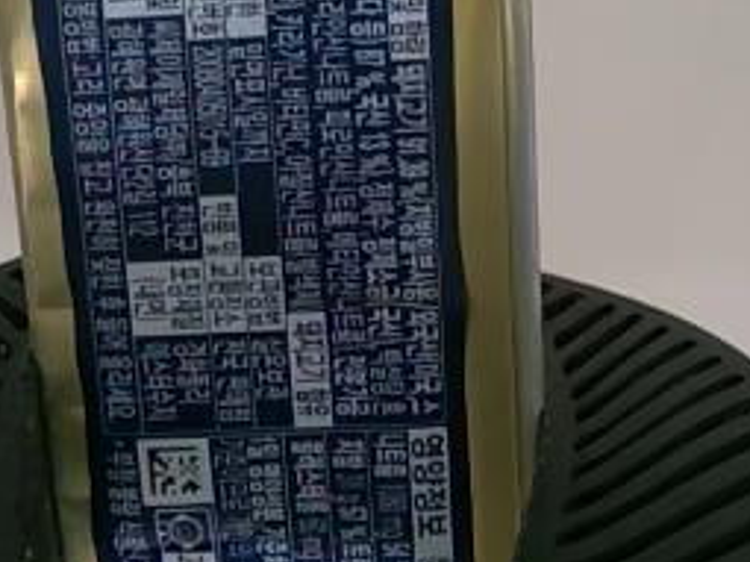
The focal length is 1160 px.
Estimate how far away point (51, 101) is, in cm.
9.8
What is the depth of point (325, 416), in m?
0.102
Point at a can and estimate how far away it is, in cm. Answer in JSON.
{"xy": [277, 192], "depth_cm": 9.8}
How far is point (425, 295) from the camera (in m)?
0.099
